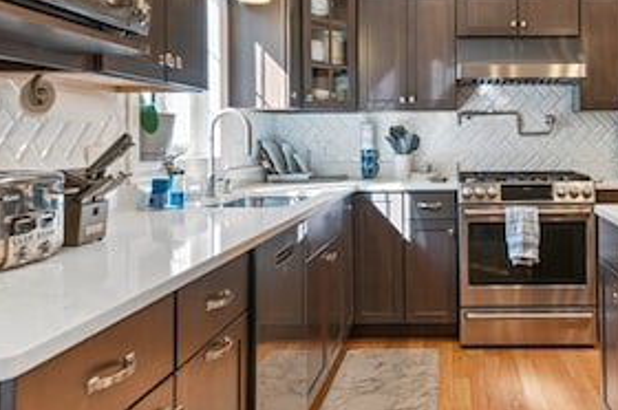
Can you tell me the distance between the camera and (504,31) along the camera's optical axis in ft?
11.0

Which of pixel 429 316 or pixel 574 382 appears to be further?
pixel 429 316

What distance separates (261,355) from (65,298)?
81cm

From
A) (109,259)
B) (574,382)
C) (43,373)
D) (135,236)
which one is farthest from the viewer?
(574,382)

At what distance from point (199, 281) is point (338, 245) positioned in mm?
1807

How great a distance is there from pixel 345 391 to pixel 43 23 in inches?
85.5

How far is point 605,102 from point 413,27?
1405 mm

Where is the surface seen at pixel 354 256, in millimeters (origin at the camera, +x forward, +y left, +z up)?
(3511, -320, -310)

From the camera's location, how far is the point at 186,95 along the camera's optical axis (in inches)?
123

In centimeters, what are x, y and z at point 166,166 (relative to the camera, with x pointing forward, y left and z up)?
(258, 56, 18)

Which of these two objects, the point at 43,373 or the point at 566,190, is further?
the point at 566,190

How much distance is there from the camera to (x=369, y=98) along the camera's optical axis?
3737 millimetres

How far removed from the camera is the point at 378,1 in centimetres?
363

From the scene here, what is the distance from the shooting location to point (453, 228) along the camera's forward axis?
3.35m

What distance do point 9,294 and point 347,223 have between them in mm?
2322

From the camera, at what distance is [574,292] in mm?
3053

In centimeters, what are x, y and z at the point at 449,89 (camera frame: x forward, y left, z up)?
(356, -96, 79)

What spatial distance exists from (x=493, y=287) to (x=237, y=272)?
201cm

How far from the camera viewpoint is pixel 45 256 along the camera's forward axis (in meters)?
1.55

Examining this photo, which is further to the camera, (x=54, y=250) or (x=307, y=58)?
(x=307, y=58)

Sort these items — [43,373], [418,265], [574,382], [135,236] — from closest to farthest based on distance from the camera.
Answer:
[43,373] < [135,236] < [574,382] < [418,265]

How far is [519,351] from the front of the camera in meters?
3.15

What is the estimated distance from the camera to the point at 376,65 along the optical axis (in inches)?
146
